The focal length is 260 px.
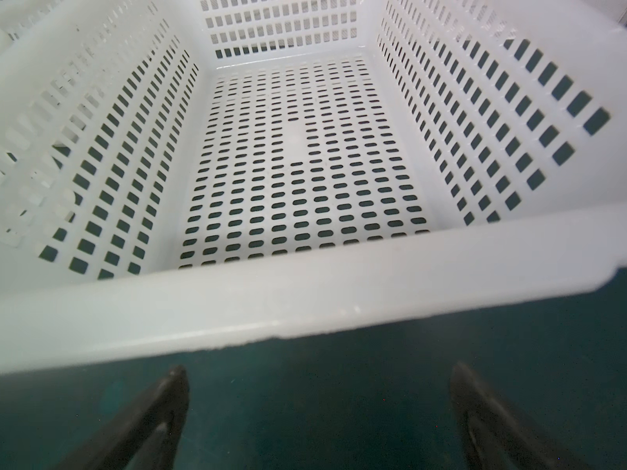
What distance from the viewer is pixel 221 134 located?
25.2 cm

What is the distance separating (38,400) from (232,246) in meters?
0.13

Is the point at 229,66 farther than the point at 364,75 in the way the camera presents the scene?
Yes

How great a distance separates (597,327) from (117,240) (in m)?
0.28

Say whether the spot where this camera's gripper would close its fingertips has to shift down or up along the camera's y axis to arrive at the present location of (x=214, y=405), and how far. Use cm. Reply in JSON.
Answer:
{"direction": "down", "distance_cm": 3.7}

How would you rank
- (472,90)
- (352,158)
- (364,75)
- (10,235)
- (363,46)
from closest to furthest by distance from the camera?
1. (10,235)
2. (472,90)
3. (352,158)
4. (364,75)
5. (363,46)

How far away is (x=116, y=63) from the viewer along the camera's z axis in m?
0.19

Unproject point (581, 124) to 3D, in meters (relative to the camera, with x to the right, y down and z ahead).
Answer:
(0.098, -0.038, 0.093)

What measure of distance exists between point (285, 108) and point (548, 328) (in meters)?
0.26

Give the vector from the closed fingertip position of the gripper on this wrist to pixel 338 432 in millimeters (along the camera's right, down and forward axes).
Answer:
(11, 42, 35)

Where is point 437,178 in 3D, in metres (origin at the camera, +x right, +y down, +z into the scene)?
(0.086, -0.037, 0.180)

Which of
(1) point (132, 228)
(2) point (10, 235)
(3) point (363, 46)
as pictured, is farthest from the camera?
(3) point (363, 46)

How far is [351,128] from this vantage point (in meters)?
0.24

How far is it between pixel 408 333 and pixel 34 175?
0.20 metres

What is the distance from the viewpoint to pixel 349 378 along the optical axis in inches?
5.58

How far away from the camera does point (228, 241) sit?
18.8 cm

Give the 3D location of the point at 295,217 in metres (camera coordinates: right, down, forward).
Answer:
(-0.013, -0.013, 0.193)

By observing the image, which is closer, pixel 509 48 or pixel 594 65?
pixel 594 65

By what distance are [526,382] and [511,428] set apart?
9.1 cm

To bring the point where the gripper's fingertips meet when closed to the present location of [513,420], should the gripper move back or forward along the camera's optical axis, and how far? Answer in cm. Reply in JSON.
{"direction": "back", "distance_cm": 2.8}

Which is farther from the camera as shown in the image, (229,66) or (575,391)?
(229,66)

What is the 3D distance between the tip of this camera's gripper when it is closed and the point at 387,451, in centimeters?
6.4

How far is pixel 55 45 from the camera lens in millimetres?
152

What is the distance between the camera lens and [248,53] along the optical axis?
317 millimetres

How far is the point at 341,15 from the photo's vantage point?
295 mm

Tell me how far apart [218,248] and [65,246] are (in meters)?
0.08

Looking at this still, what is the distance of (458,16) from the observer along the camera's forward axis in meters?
0.16
